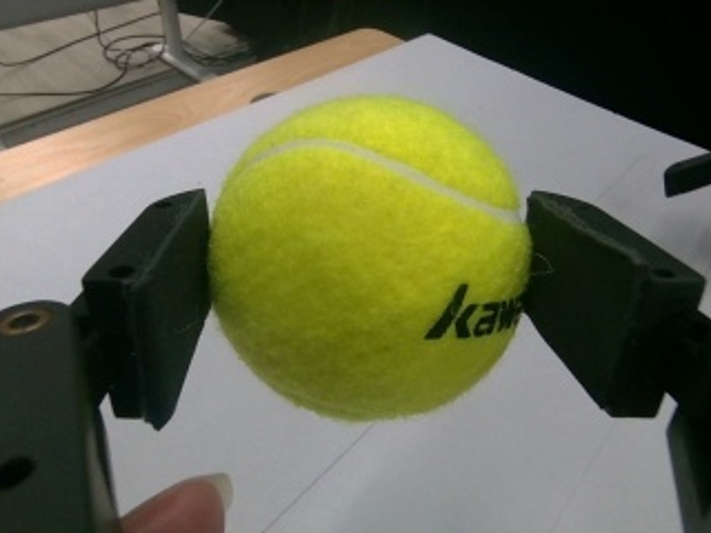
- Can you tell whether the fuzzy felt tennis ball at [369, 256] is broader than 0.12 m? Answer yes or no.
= No
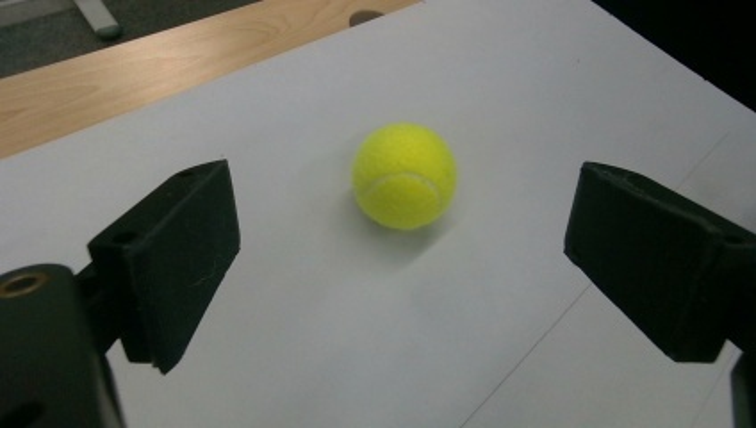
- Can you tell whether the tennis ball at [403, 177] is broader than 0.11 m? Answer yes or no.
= No
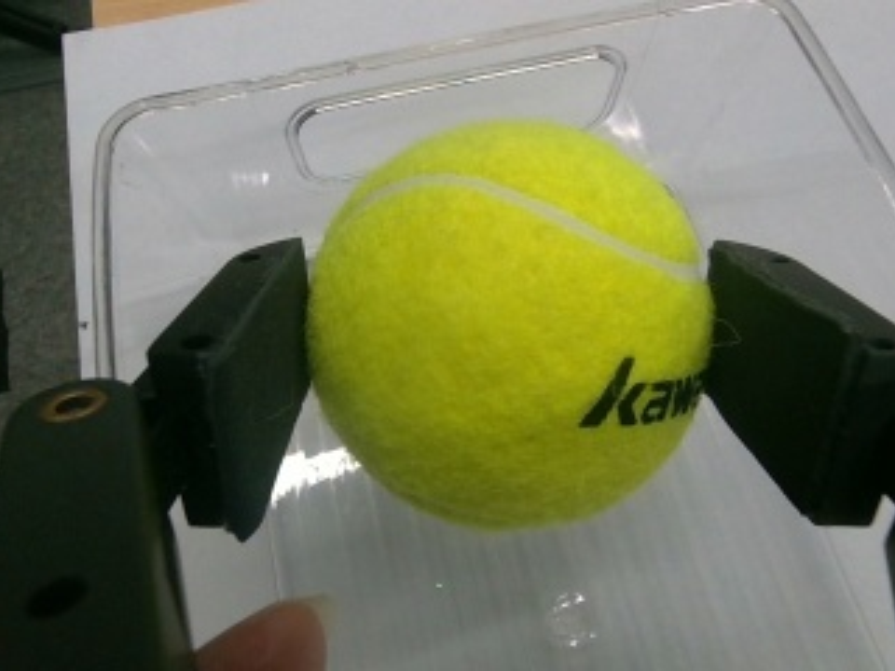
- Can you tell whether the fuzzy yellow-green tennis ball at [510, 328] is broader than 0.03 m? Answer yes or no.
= Yes
